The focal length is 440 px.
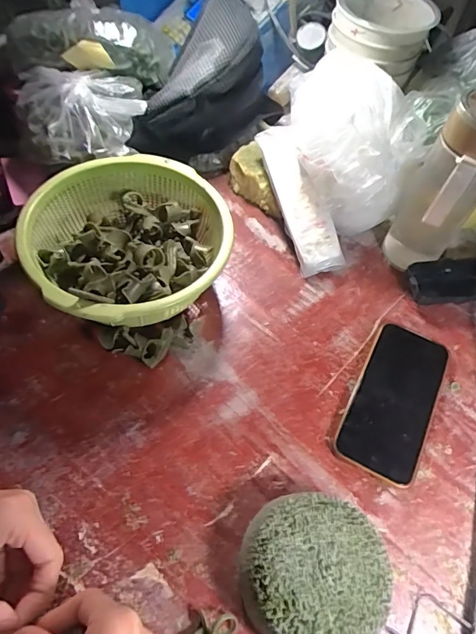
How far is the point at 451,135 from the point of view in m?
0.397

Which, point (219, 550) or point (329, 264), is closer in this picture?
point (219, 550)

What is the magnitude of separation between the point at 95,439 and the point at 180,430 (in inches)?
2.94

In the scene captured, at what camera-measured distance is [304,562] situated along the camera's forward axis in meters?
0.313

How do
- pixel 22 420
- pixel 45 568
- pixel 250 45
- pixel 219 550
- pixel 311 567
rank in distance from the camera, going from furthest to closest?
pixel 250 45 → pixel 22 420 → pixel 219 550 → pixel 311 567 → pixel 45 568

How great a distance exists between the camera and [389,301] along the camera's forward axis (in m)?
0.502

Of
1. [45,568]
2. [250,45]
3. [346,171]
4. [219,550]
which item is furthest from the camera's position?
[250,45]

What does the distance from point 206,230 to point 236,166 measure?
127mm

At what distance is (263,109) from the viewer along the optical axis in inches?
22.86

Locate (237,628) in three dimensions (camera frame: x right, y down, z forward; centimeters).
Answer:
(0.0, 22.5, 31.9)

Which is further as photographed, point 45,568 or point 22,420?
point 22,420

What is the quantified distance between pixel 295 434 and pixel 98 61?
1.580ft

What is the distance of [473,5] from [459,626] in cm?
116.3

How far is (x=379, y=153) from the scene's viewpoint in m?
0.443

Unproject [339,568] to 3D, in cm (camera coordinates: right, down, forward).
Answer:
(7.1, 17.7, 31.2)

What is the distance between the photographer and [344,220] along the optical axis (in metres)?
0.514

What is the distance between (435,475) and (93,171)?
453 mm

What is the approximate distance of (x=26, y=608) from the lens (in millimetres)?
271

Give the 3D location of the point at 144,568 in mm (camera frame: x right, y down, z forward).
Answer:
(-72, 194, 341)

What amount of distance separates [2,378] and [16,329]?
52mm

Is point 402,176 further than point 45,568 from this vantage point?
Yes

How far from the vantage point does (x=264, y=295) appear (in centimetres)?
48.9

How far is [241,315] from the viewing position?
47.6 centimetres
